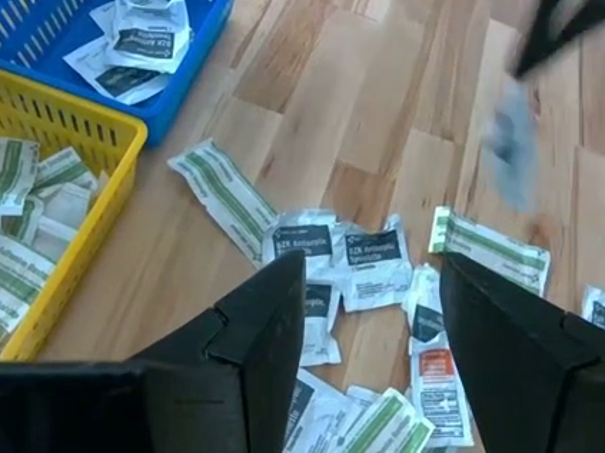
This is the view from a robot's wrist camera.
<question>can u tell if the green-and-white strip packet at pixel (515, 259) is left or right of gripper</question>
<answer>right</answer>
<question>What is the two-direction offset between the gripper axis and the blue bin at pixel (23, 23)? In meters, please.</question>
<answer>left by 0.194 meters, then up by 0.061 meters</answer>
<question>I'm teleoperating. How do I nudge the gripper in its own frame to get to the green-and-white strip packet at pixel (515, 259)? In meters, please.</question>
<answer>right by 0.110 meters, then down by 0.089 meters, then forward by 0.183 meters</answer>
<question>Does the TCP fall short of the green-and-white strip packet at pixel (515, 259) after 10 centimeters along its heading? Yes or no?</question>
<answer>yes</answer>
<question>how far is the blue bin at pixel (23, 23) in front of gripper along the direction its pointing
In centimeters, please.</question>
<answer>around 19.0 centimeters</answer>
